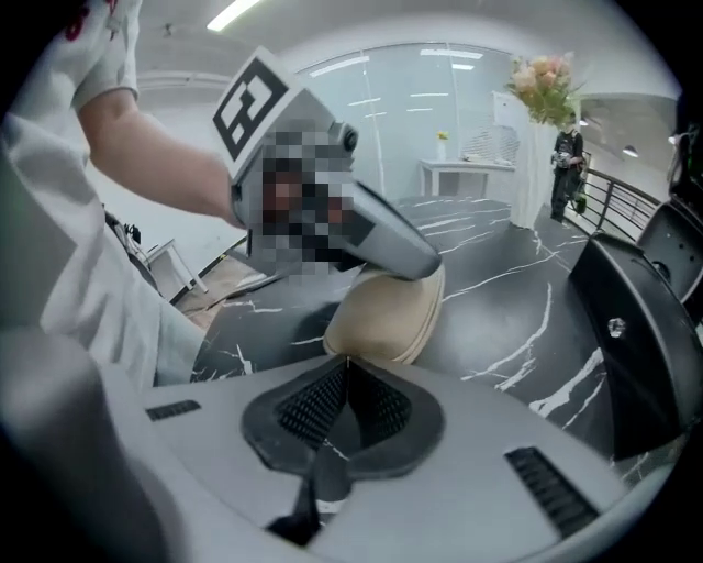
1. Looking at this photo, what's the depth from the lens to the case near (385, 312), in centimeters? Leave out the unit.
11.3
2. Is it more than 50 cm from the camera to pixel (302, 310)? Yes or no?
No
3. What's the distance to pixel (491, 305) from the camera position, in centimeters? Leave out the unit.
15.0
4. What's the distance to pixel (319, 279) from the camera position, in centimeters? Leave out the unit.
24.6
